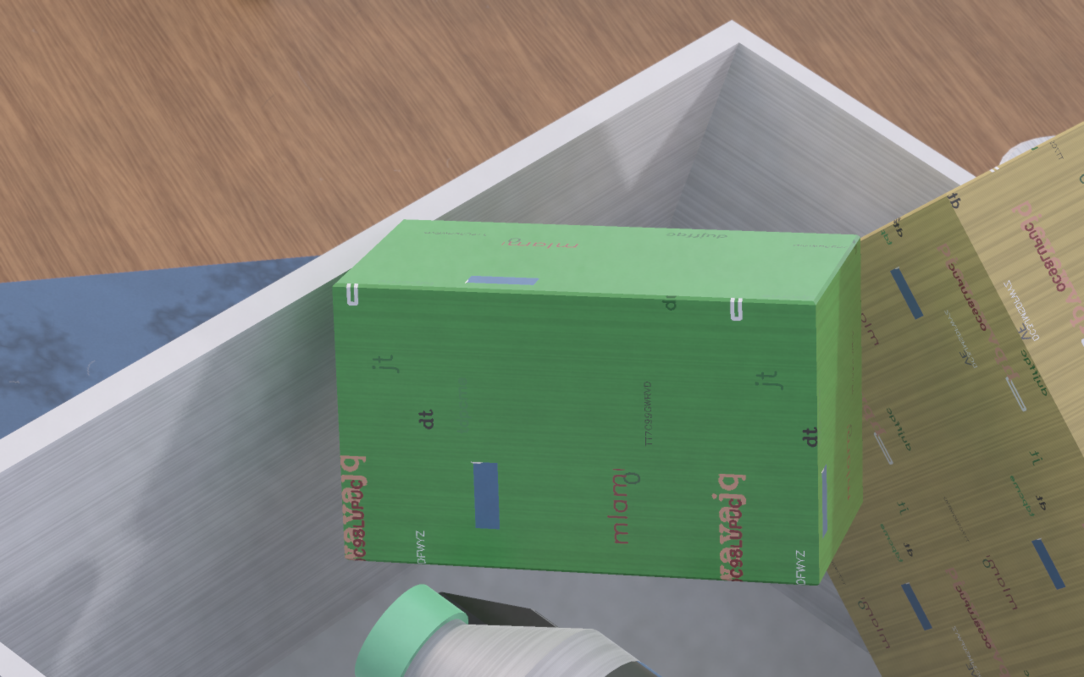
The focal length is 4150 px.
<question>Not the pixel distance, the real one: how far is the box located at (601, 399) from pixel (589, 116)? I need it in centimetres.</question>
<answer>15.9 cm.</answer>
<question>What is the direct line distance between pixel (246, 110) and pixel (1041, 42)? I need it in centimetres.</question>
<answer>65.5 cm.</answer>
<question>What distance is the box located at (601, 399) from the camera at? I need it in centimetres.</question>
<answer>106.3 cm.</answer>
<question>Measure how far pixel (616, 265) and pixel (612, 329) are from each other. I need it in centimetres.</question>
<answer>2.9 cm.</answer>
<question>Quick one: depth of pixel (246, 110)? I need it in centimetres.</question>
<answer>263.8 cm.</answer>
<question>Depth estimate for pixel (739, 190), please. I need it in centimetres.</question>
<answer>127.7 cm.</answer>
